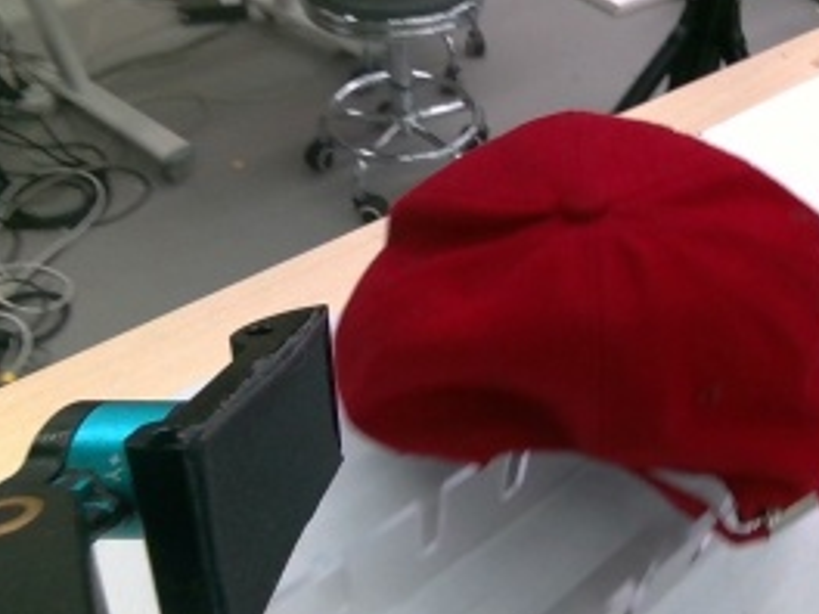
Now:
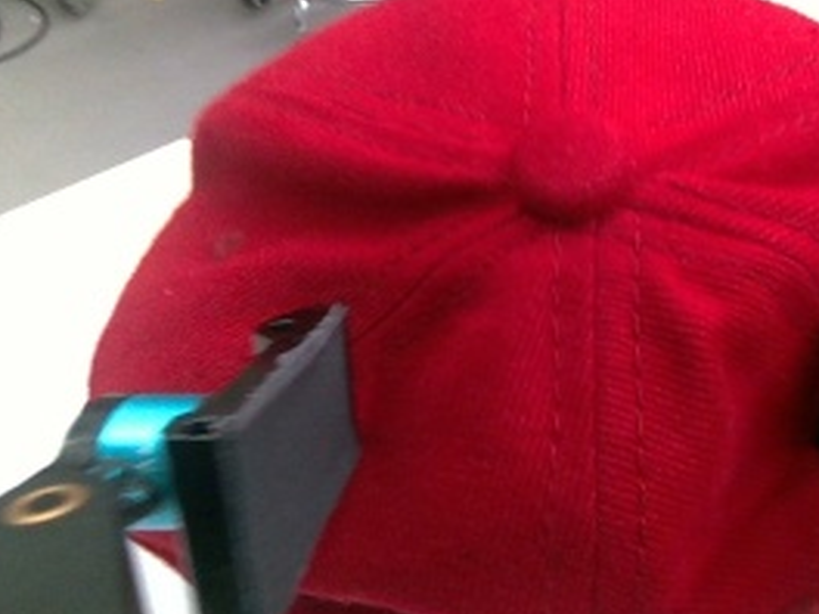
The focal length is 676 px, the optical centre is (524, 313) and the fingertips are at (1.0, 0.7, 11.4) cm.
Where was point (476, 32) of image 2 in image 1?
[536, 154]
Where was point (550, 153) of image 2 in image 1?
[575, 196]
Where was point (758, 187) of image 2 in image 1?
[671, 206]
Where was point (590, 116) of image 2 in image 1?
[592, 182]
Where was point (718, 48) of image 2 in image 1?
[649, 154]
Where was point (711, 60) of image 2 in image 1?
[646, 159]
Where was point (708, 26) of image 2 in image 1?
[645, 145]
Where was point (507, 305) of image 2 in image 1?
[556, 255]
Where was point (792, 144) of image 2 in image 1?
[685, 189]
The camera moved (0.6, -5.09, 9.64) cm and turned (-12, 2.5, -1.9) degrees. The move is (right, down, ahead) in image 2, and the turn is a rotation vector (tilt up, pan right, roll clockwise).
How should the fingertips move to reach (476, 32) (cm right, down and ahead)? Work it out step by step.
In image 1: (536, 154)
Lens distortion: small
Corrected for the turn = (536, 154) rotated by (12, -2.5, 1.9) degrees = (514, -6)
Disparity in x = 514 - 476 = 38 px
Pixels from centre = 514 - 524 = -10 px
Depth = (focal length · move right - pixels from centre · move ahead) / disparity = (676 · 0.6 - (-10) · 9.64) / 38 = (405.6 - (-96.4)) / 38 = 502 / 38 = 13.2 cm
Right of the camera = (x - centre x) · depth / focal length = (476 - 524) · 13.2 / 676 = -0.9 cm
Down from the camera = (y - centre y) · depth / focal length = (32 - 313) · 13.2 / 676 = -5.5 cm
From the fingertips = (right, down, depth) - fingertips = (-0.9, -5.5, 13.2) - (1.0, 0.7, 11.4) = (-1.9, -6.2, 1.8) cm
If I closed now, would that point be between the fingertips? no
